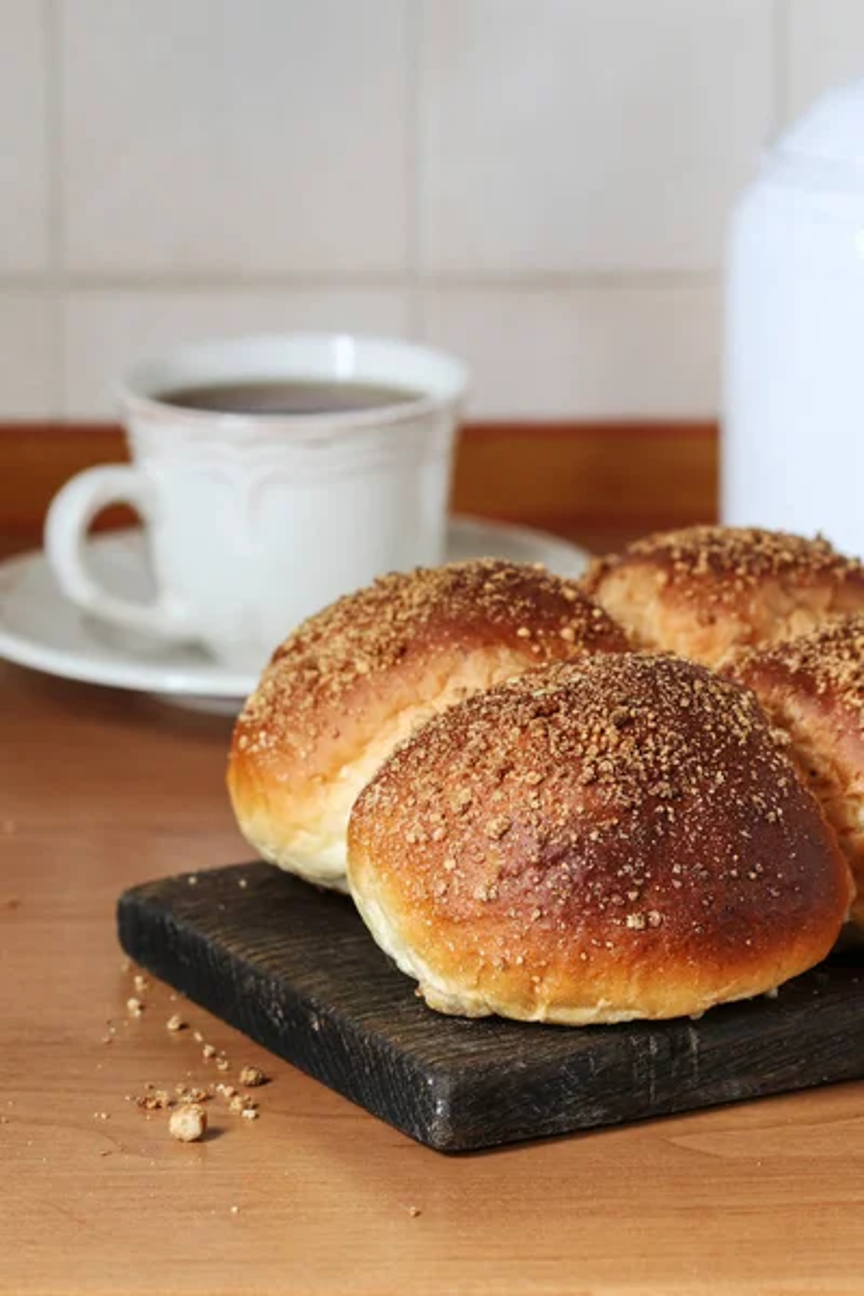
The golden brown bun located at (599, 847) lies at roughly 61.4 centimetres from the camera.
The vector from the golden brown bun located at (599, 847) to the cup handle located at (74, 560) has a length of 28.3 centimetres.
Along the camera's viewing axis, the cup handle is 86.2 centimetres out.
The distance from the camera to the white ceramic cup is 84.2 centimetres.
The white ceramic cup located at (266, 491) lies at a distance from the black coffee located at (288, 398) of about 6.5 centimetres.
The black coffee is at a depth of 90.1 centimetres.
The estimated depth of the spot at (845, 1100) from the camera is 62.9 centimetres.
